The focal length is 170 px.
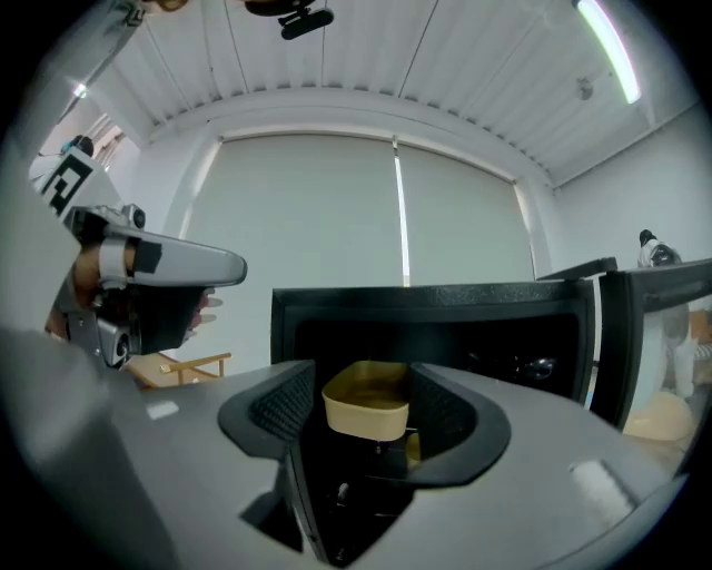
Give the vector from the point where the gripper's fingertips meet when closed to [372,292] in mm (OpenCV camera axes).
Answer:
(21, -42, 56)

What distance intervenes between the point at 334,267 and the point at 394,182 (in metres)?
0.871

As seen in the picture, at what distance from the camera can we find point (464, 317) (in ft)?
0.451

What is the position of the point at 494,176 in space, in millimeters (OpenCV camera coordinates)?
(1642, -1263, 1491)

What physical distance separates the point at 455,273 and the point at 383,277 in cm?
61.1

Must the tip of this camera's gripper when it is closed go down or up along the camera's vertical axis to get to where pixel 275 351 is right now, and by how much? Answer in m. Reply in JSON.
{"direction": "down", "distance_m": 0.030}

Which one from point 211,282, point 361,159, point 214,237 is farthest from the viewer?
point 361,159

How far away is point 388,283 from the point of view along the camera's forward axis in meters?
1.131

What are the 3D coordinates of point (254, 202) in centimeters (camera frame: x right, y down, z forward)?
(-77.2, -58.7, 106.1)

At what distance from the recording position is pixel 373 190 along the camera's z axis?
120.6 centimetres

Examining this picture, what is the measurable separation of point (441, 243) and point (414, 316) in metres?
1.285

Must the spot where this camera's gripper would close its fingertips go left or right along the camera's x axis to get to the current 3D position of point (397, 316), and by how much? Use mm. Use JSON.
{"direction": "right", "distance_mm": 44}

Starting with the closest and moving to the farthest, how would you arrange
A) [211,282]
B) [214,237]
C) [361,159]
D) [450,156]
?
[211,282], [214,237], [361,159], [450,156]

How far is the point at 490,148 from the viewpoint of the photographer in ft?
4.074

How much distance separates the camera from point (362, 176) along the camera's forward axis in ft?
3.969

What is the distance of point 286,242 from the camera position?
1062mm

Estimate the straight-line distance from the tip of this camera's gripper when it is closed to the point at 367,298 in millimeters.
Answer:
69

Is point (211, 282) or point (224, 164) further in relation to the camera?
point (224, 164)

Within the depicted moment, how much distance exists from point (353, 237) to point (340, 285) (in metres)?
0.342

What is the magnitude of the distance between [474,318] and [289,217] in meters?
1.216

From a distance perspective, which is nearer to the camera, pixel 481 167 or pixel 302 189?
pixel 302 189

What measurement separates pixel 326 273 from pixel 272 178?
88.0 centimetres

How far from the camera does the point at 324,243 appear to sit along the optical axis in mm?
1099

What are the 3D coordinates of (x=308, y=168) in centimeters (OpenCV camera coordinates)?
(-39.3, -89.1, 115.5)

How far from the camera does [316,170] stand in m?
1.161

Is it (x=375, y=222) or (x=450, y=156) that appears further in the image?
(x=450, y=156)

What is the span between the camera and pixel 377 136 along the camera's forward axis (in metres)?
1.264
